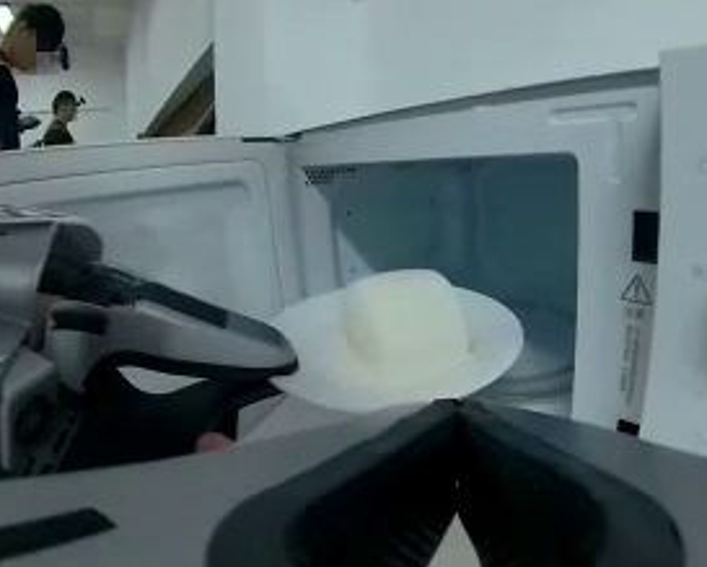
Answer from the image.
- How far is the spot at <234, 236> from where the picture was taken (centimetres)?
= 36.4
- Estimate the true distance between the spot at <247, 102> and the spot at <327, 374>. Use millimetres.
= 697
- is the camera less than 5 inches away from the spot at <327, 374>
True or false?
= False
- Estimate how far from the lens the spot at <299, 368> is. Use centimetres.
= 21.2
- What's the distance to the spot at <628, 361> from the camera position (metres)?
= 0.151
